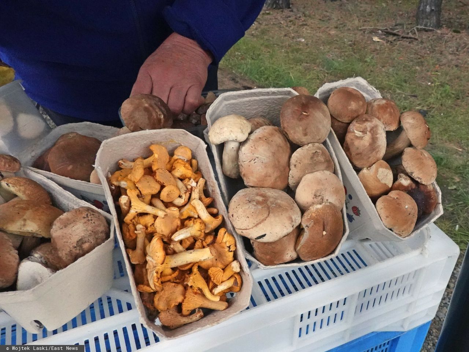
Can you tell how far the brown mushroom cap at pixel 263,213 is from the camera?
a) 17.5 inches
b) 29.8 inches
a) 17.5 inches

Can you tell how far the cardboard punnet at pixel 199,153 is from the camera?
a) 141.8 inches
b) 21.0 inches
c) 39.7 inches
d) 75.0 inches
b) 21.0 inches

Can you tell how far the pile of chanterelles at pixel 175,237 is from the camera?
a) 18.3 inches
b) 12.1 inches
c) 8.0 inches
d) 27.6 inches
a) 18.3 inches

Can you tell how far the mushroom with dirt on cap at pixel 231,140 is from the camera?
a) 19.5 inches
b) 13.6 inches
a) 19.5 inches

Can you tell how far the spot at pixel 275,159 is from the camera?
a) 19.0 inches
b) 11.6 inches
a) 19.0 inches

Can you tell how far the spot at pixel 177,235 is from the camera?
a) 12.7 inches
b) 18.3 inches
b) 18.3 inches

